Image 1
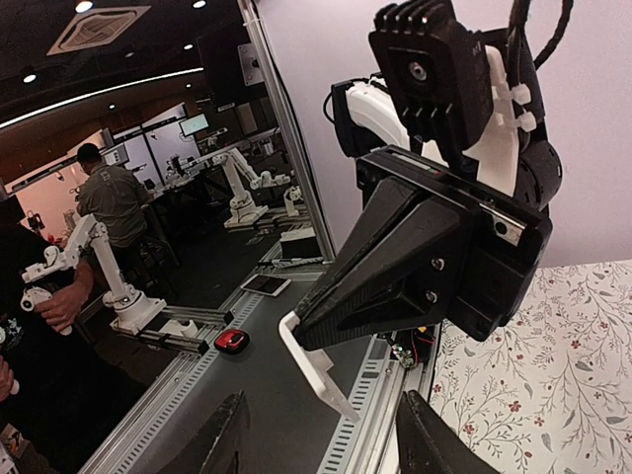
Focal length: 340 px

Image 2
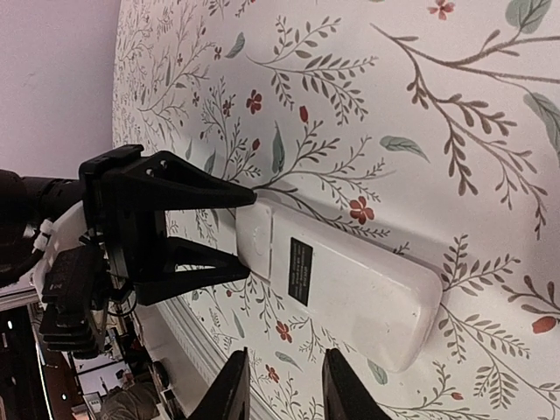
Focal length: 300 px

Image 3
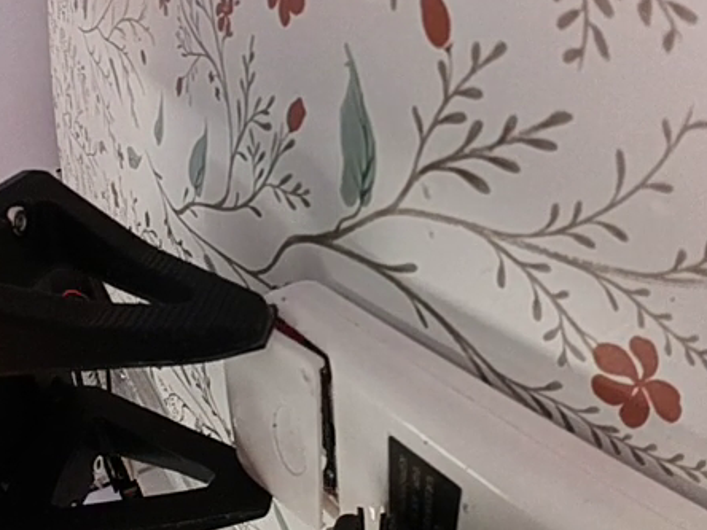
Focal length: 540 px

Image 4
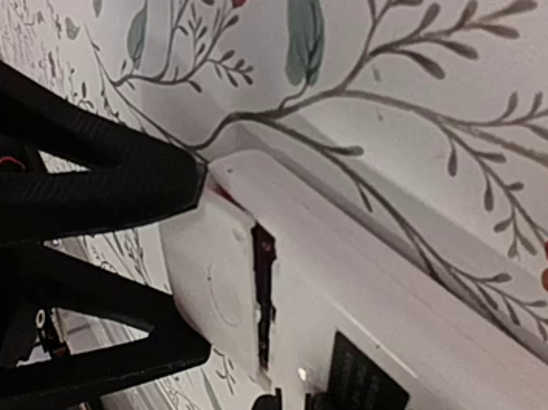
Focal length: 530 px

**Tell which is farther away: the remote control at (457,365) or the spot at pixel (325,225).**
The spot at pixel (325,225)

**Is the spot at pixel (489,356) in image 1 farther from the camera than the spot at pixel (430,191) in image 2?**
Yes

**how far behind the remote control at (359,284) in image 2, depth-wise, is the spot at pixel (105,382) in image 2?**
273.8 centimeters

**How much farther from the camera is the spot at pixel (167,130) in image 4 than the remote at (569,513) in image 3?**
11.0 centimeters

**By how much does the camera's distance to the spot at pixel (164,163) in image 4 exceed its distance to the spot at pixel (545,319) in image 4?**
3.4 centimeters

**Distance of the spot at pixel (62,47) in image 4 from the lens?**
27.5 centimeters

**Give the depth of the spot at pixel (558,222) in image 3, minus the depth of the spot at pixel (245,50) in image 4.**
-4.5 centimeters

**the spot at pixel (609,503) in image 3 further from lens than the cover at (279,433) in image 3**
No

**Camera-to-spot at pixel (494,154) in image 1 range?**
13.4 centimeters

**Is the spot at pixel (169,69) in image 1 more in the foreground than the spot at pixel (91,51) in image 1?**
No

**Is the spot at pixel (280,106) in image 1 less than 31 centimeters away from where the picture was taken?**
No

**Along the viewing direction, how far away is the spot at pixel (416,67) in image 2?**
10.7 centimeters

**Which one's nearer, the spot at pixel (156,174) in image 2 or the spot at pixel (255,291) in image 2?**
The spot at pixel (156,174) in image 2

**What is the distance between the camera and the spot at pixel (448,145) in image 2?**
10.5 centimeters

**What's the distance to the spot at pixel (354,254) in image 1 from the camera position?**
13.3 centimeters

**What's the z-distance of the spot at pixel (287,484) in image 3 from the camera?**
11.9 centimeters

